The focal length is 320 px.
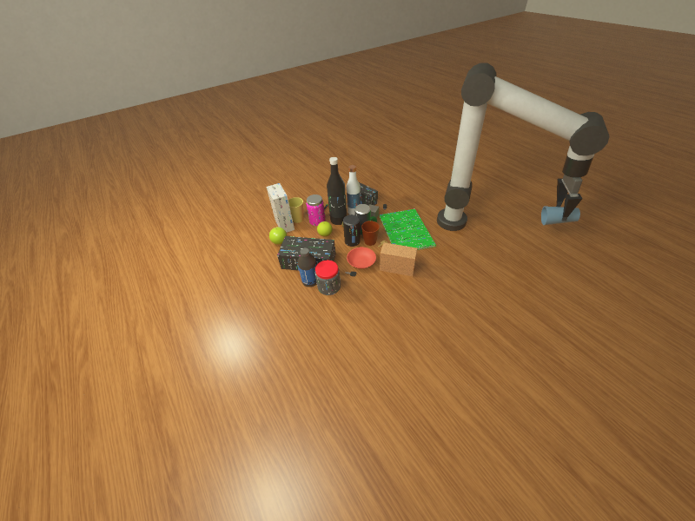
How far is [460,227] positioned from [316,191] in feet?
2.354

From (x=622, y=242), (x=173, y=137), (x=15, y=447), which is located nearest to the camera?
(x=15, y=447)

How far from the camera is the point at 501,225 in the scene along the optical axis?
54.35 inches

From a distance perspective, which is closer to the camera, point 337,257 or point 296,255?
point 296,255

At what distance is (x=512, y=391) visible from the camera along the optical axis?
0.899 meters

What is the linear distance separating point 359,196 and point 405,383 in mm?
810

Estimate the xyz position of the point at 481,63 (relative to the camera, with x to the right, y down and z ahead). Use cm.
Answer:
(42.1, -61.8, 100.7)

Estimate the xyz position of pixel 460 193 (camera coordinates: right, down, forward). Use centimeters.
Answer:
(43.8, -26.0, 123.9)

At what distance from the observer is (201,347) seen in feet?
3.410

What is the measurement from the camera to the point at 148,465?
2.670ft

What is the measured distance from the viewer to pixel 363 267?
1.211 m

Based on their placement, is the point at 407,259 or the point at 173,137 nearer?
the point at 407,259

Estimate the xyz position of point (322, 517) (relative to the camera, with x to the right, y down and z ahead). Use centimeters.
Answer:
(-5.6, 58.2, 72.7)

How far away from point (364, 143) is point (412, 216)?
753mm

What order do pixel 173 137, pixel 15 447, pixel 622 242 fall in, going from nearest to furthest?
pixel 15 447 → pixel 622 242 → pixel 173 137

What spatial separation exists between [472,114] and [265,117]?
66.26 inches

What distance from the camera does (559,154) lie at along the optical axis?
1.755 metres

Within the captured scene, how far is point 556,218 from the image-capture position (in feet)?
3.901

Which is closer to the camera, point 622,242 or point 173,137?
point 622,242

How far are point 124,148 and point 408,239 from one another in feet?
6.377

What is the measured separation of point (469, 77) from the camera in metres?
0.964

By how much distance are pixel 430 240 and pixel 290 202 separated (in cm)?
63.1

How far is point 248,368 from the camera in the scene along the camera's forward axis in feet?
3.222
